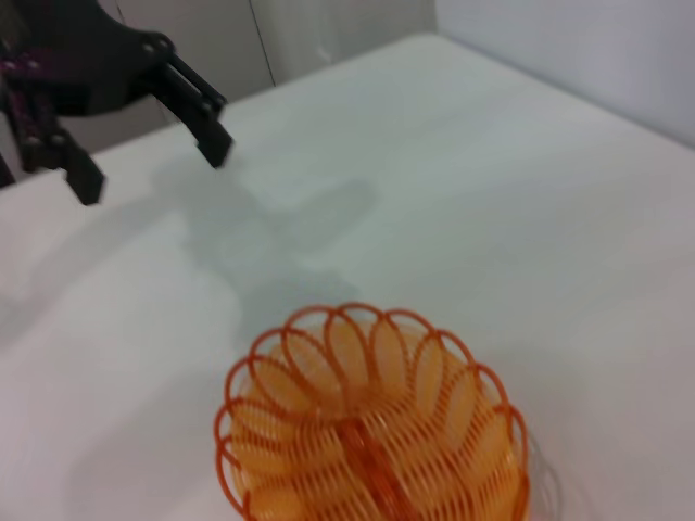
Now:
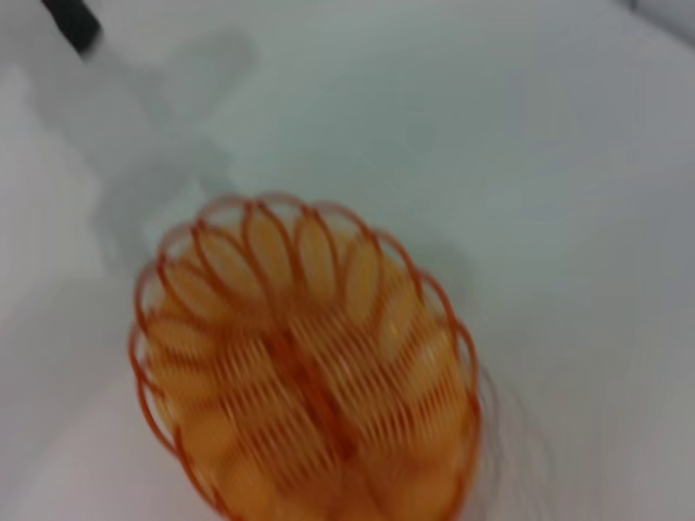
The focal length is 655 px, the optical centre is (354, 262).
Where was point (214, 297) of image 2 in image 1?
[296, 390]
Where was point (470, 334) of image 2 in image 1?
[540, 437]
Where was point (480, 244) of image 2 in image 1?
[552, 355]
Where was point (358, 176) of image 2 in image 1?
[437, 296]
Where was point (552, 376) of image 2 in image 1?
[624, 479]
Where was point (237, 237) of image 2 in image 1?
[319, 338]
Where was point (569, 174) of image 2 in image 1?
[643, 292]
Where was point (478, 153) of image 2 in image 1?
[552, 275]
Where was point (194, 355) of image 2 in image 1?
[274, 438]
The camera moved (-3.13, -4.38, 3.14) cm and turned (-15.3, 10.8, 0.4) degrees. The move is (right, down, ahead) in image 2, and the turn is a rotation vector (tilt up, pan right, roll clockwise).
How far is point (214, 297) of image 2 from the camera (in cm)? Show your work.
Same point in image 1: (296, 390)
Lens distortion: small
Corrected for the turn = (296, 390) rotated by (15.3, -10.8, -0.4) degrees = (170, 215)
Parallax in y = 215 − 297 = -82 px
Pixels from centre = 215 − 262 = -47 px
Depth = (focal length × move down − pixels from centre × move ahead) ÷ parallax = (655 × (-4.38) − (-47) × 3.14) ÷ (-82) = (-2868.9 − (-147.58)) ÷ (-82) = -2721.32 ÷ (-82) = 33.2 cm
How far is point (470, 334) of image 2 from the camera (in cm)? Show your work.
Same point in image 1: (540, 437)
Lens distortion: small
Corrected for the turn = (540, 437) rotated by (15.3, -10.8, -0.4) degrees = (408, 254)
Parallax in y = 254 − 334 = -80 px
Pixels from centre = 254 − 262 = -8 px
Depth = (focal length × move down − pixels from centre × move ahead) ÷ parallax = (655 × (-4.38) − (-8) × 3.14) ÷ (-80) = (-2868.9 − (-25.12)) ÷ (-80) = -2843.78 ÷ (-80) = 35.5 cm
